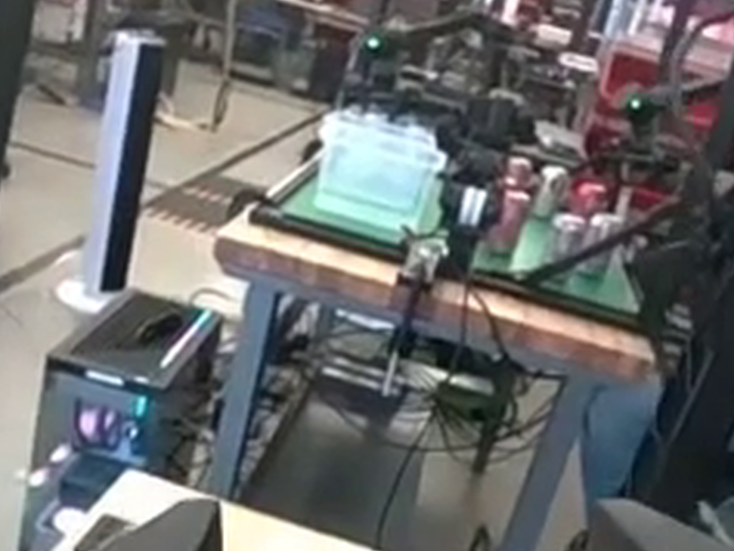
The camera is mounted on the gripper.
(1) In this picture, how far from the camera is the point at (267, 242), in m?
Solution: 1.812 m.
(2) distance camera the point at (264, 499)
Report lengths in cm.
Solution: 224.6 cm.
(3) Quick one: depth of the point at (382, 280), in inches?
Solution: 69.1 in.
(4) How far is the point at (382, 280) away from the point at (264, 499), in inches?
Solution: 29.5 in.
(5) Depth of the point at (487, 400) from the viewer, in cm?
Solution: 289.1 cm.
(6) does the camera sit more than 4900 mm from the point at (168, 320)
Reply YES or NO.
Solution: NO.
